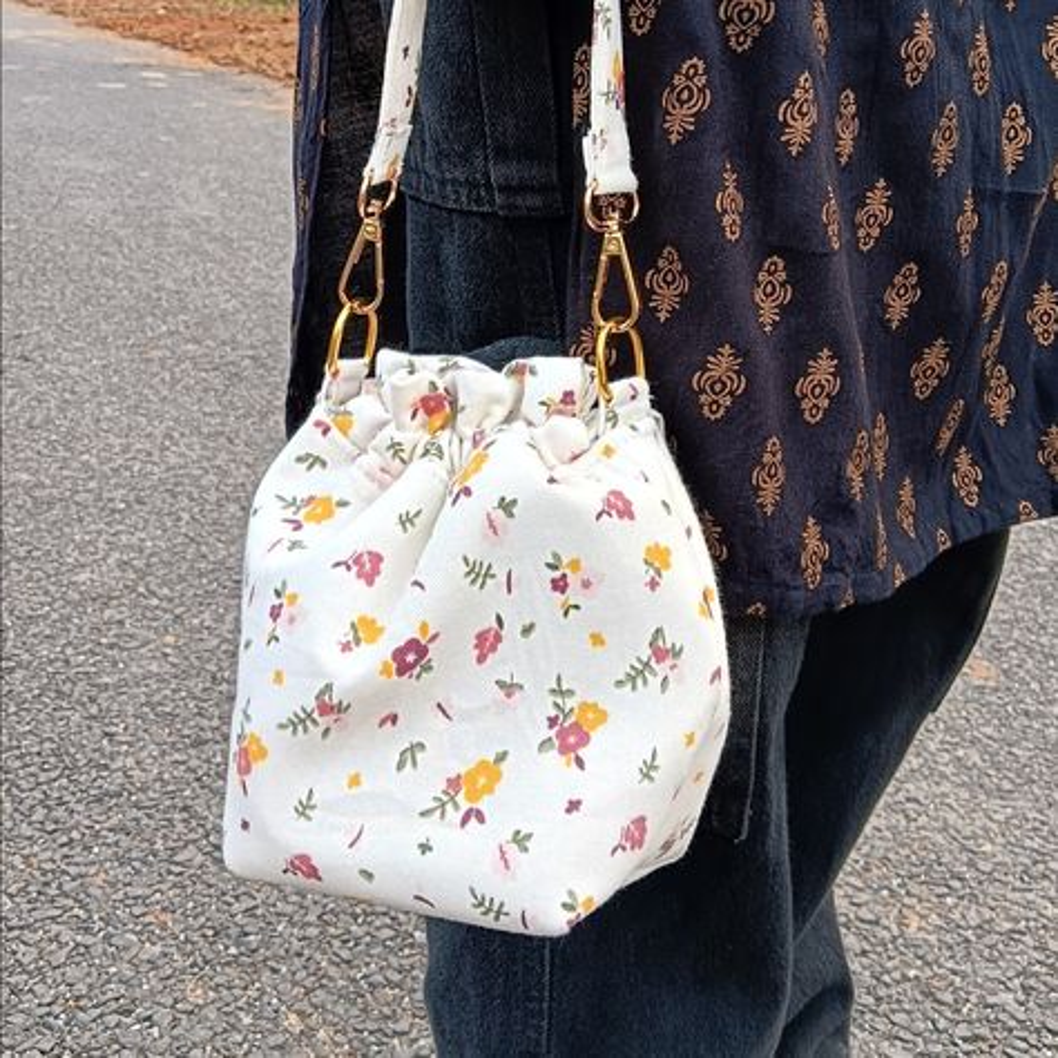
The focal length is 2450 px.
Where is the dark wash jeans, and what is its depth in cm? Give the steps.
Location: (791, 670)
Edges: (443, 18), (782, 1054)
Span in pixels = sqrt((782 - 443)**2 + (1054 - 18)**2) = 1090 px
True span ~ 42.8 cm
Depth = focal length * true span / span in pixels = 2450 * 42.8 / 1090 = 96.2 cm
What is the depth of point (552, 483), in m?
0.79
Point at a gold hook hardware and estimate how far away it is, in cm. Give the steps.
Location: (378, 268)
Edges: (331, 373), (393, 172)
Span in pixels = sqrt((393 - 331)**2 + (373 - 172)**2) = 210 px
True span ~ 7.3 cm
Depth = focal length * true span / span in pixels = 2450 * 7.3 / 210 = 85.2 cm
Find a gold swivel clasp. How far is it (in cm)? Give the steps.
Location: (632, 302)
Edges: (608, 402), (610, 197)
Span in pixels = sqrt((610 - 608)**2 + (402 - 197)**2) = 205 px
True span ~ 6.7 cm
Depth = focal length * true span / span in pixels = 2450 * 6.7 / 205 = 80.1 cm
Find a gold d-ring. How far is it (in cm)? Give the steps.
Location: (603, 356)
Edges: (606, 402), (619, 322)
Span in pixels = sqrt((619 - 606)**2 + (402 - 322)**2) = 81 px
True span ~ 2.7 cm
Depth = focal length * true span / span in pixels = 2450 * 2.7 / 81 = 81.7 cm
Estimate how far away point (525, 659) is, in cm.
79.4
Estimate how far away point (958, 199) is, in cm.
88.3
